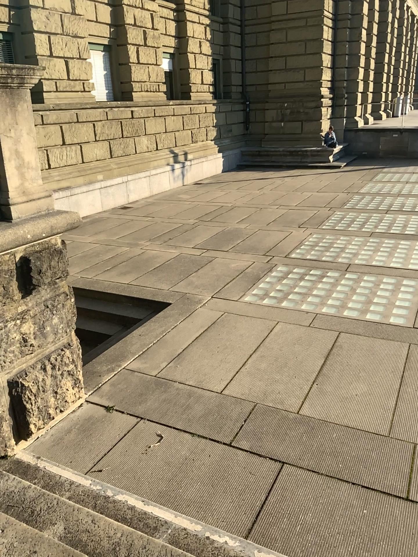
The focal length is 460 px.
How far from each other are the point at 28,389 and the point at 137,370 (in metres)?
1.36

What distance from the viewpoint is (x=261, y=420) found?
3916mm

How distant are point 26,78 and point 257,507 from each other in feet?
11.1

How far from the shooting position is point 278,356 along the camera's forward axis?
4.81 m

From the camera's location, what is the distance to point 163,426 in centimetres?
390

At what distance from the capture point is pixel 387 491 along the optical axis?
3133 mm

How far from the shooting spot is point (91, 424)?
13.0 ft

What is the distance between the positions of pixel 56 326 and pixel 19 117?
1637mm

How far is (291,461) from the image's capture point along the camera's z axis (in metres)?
3.46

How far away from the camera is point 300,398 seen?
415 centimetres

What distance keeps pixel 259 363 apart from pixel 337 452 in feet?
4.48

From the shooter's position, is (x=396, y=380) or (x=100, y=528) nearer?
(x=100, y=528)

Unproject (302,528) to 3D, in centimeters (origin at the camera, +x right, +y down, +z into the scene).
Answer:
(59, 161, 290)

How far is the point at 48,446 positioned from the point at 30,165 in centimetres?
219

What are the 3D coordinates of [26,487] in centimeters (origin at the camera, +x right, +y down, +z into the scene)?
(-117, 139, 299)

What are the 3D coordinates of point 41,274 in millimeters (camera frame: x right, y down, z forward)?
(-1285, 14, 3566)

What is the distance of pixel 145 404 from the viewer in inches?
166

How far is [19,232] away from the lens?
3316 mm

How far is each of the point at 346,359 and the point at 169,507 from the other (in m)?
2.41
